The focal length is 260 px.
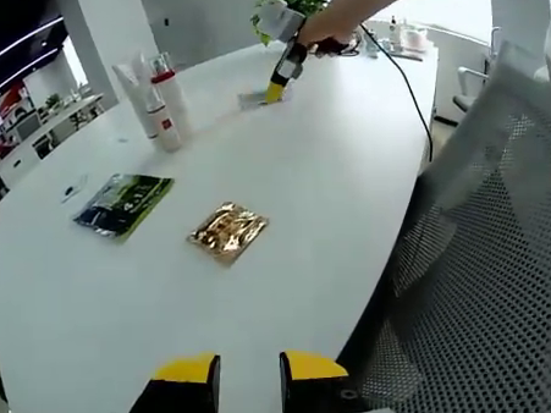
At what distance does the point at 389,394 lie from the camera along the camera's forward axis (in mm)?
128

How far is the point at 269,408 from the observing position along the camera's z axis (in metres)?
0.13

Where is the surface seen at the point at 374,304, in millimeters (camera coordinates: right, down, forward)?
(80, 75, 183)

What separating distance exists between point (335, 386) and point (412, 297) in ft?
0.45

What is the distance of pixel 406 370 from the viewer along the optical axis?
13.3 centimetres

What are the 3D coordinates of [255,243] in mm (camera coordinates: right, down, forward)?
(-18, 34, 236)

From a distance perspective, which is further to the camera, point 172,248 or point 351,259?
point 172,248

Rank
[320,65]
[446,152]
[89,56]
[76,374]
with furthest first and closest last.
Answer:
[89,56]
[320,65]
[446,152]
[76,374]

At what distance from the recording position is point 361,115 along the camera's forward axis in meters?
0.42

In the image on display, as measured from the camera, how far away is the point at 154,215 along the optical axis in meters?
0.29

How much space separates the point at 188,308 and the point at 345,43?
0.47 metres

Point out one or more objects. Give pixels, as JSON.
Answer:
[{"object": "potted plant", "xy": [288, 1]}]

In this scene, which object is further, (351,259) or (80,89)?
(80,89)

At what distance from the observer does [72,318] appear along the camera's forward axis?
0.623 ft

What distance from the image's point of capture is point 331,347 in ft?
0.51

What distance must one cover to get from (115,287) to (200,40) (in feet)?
11.13

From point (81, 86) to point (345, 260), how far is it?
5.93 meters

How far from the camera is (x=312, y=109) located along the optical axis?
456 millimetres
